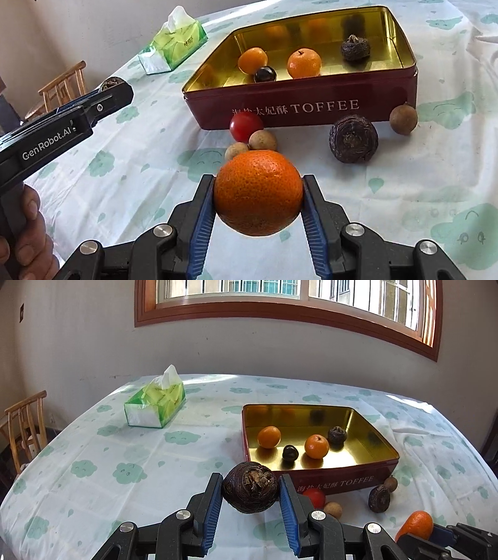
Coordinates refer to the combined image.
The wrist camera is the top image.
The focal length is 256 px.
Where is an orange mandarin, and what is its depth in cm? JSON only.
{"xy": [257, 197], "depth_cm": 9.8}
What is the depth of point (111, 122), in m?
0.394
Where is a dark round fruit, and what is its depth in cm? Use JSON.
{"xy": [265, 75], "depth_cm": 30.0}
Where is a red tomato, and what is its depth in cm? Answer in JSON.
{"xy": [243, 125], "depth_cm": 22.8}
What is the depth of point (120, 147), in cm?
31.6
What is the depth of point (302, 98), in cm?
21.8
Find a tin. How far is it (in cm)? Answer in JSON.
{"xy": [301, 105], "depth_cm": 22.3}
